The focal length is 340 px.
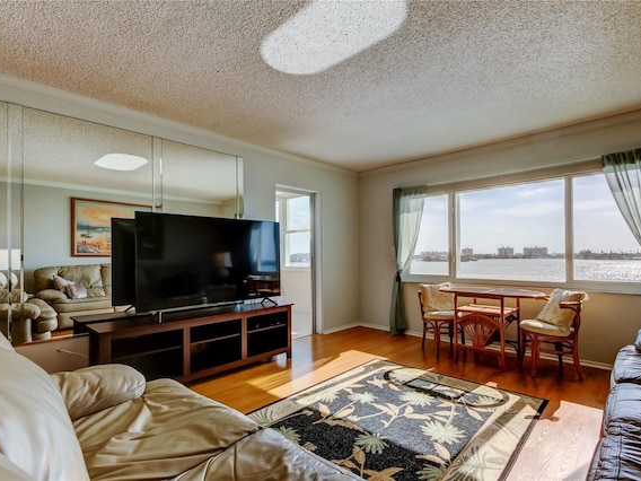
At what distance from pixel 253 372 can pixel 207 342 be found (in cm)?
56

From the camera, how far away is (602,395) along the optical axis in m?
2.65

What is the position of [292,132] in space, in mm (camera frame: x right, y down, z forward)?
(-298, -1192, 3725)

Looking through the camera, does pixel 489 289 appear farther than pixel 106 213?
Yes

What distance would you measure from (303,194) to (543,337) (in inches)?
137

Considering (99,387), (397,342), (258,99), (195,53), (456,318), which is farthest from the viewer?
(397,342)

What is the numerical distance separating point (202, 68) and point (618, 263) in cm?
425

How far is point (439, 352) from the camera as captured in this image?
390 centimetres

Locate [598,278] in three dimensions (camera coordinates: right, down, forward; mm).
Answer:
(2932, 398, 3420)

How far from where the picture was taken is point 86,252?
297 cm

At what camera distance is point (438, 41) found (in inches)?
82.7

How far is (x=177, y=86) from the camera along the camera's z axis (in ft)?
8.89

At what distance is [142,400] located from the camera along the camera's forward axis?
5.47 feet

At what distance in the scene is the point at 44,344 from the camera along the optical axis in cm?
275

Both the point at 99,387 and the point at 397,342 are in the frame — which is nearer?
the point at 99,387

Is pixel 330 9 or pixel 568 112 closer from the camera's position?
pixel 330 9

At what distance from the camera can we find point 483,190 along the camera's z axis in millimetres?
4268

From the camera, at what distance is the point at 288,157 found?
4563 millimetres

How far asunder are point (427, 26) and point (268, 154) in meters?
2.71

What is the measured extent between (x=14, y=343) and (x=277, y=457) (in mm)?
2579

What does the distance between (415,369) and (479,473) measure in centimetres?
157

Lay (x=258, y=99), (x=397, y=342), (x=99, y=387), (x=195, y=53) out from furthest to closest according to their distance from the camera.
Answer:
(x=397, y=342), (x=258, y=99), (x=195, y=53), (x=99, y=387)

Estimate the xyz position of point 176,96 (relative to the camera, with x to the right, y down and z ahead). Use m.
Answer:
(-1.21, -1.22, 2.89)
